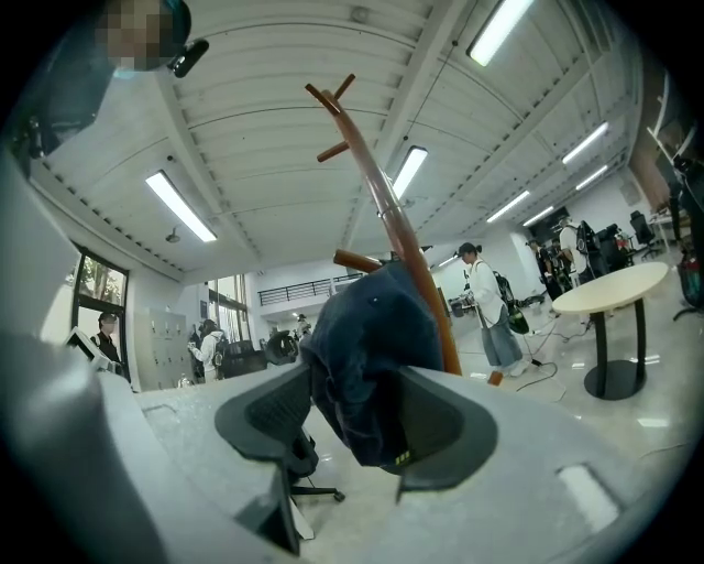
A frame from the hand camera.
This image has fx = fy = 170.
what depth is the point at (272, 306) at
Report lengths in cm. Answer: 554 centimeters
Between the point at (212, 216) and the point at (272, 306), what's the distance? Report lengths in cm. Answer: 431 centimeters
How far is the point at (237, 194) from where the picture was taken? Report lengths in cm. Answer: 168 centimeters
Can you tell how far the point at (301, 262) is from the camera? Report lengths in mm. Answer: 3599 millimeters
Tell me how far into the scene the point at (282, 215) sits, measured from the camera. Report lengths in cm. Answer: 234 centimeters
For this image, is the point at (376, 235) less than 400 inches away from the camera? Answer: yes
